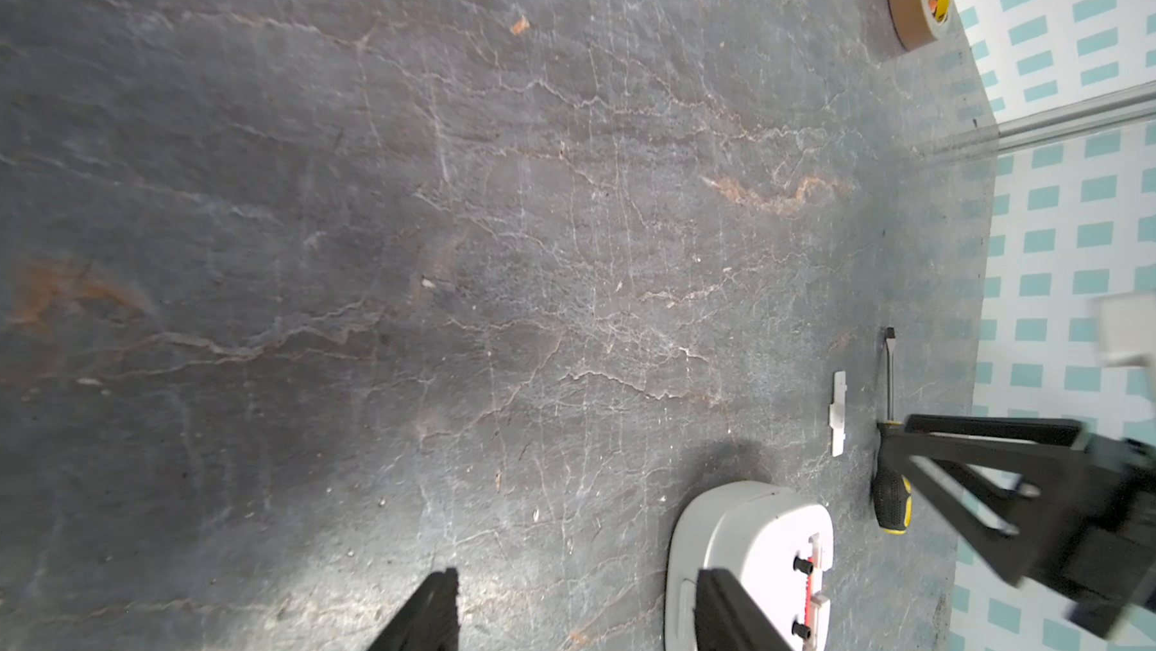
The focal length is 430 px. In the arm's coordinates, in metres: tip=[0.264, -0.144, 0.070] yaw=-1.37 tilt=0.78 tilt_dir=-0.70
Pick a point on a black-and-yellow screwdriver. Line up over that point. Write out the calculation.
Black-and-yellow screwdriver: at (892, 490)
Spot straight below the gripper: (461, 518)
Gap right in the image ≈ 0.354 m
Gap up in the image ≈ -0.055 m, ignoring height (the point only appears above the landing spot because of the viewpoint)
Image right, in the arm's axes = (cos(yaw), sin(yaw)) = (cos(-1.37), sin(-1.37)) = (0.199, -0.980)
Image up, in the arm's axes = (-sin(yaw), cos(yaw)) = (0.980, 0.199)
Move = gap right × image right + gap up × image up = 0.354 × (0.199, -0.980) + (-0.055) × (0.980, 0.199) = (0.017, -0.358) m
Target = tip + move = (0.264, -0.144) + (0.017, -0.358) = (0.281, -0.502) m
Distance to move = √(0.017² + (-0.358)²) = 0.358 m
Lined up to begin with (within 0.02 m)? 0.358 ≥ 0.02, so no
